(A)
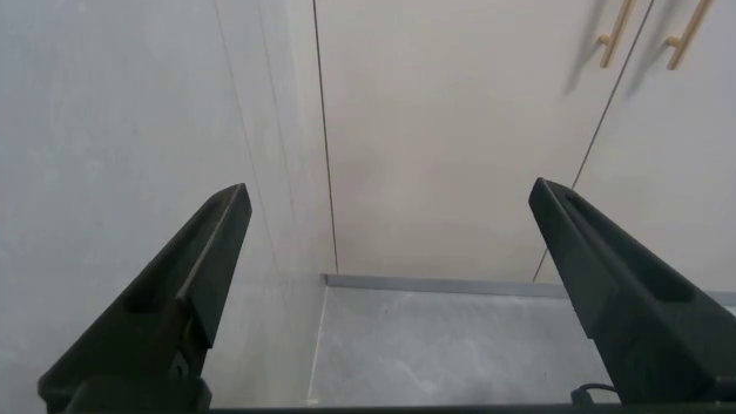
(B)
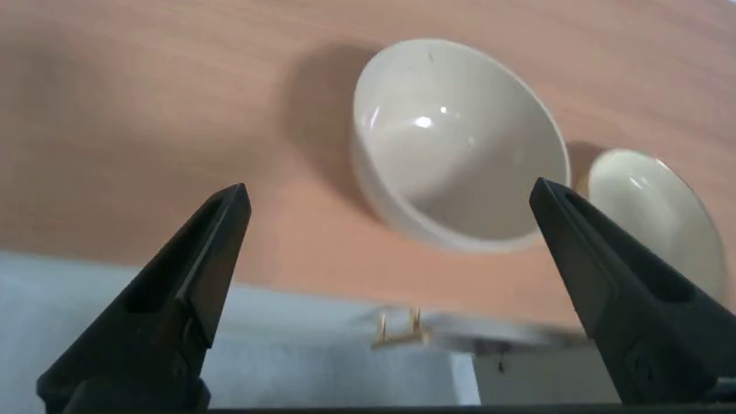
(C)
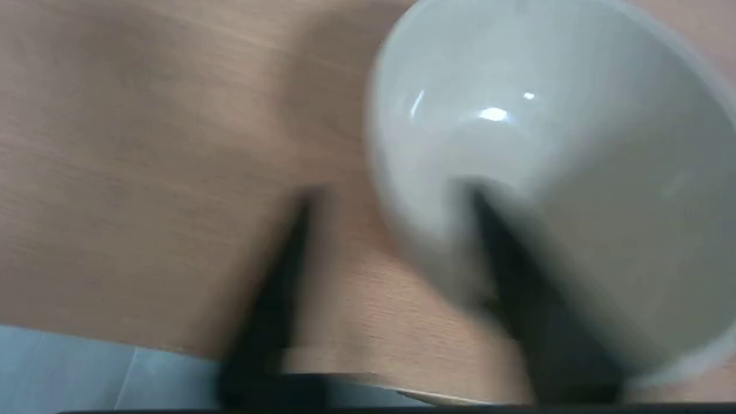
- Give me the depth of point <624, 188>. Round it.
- 17 centimetres
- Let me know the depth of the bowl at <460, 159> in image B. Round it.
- 29 centimetres
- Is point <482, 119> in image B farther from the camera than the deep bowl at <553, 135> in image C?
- yes
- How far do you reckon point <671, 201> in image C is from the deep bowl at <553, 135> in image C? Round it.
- 6 centimetres
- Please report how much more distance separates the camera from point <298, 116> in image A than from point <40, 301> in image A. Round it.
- 43 centimetres
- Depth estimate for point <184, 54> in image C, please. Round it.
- 17 centimetres
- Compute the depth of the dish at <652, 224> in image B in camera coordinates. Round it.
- 35 centimetres
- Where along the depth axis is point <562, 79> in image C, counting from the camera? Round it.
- 17 centimetres
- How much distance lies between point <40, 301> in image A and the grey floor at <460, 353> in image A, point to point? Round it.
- 76 centimetres
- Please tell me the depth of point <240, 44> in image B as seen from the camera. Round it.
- 28 centimetres
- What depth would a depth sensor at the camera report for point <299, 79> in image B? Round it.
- 28 centimetres
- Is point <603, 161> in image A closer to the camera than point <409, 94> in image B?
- no
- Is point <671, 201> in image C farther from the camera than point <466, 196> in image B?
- no
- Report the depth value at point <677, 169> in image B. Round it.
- 39 centimetres
